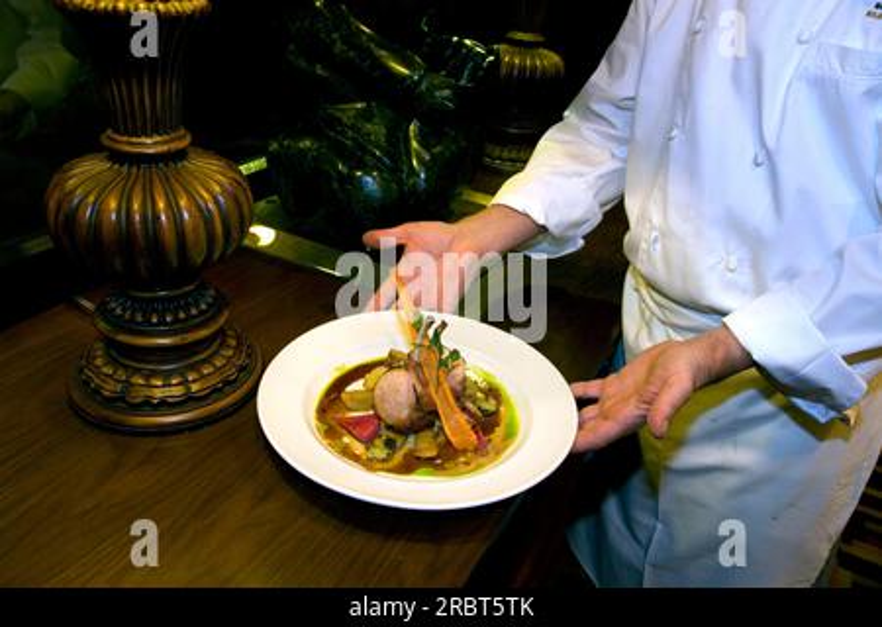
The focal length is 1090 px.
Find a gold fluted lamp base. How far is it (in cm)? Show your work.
Location: (163, 363)
Edge pixels: (71, 381), (253, 345)
Size in pixels = √((253 − 71)² + (381 − 345)²) = 186 px
Actual size ≈ 17.3 cm
Depth = focal length × actual size ÷ size in pixels = 1090 × 17.3 ÷ 186 = 101.4 cm
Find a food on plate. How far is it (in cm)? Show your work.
Location: (418, 408)
Edge pixels: (318, 406), (514, 412)
Size in pixels = √((514 − 318)² + (412 − 406)²) = 196 px
Actual size ≈ 18.1 cm
Depth = focal length × actual size ÷ size in pixels = 1090 × 18.1 ÷ 196 = 100.7 cm
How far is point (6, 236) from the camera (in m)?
1.225
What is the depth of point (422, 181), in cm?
138.1
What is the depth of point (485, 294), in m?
1.337
